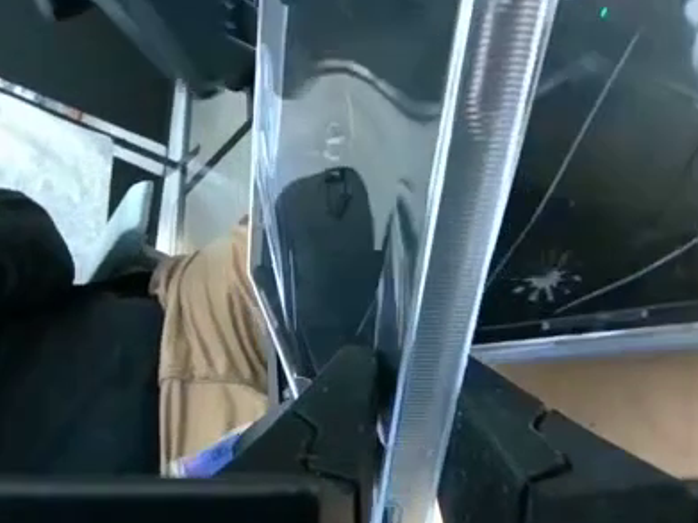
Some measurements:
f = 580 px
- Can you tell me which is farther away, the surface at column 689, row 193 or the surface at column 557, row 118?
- From the camera's viewpoint, the farther of the surface at column 689, row 193 and the surface at column 557, row 118 is the surface at column 557, row 118.
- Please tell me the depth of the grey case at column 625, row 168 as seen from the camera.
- The distance from the camera to the grey case at column 625, row 168 is 140 mm.
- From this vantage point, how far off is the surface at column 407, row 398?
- The distance from the camera to the surface at column 407, row 398 is 81 mm.
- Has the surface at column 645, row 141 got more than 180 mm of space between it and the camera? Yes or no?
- No
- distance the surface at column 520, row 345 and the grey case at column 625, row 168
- The actual distance between the surface at column 520, row 345 and the grey case at column 625, row 168 is close to 50 mm.
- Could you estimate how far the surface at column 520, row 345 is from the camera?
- The range from the camera to the surface at column 520, row 345 is 147 mm.
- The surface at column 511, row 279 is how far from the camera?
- The surface at column 511, row 279 sits 155 mm from the camera.
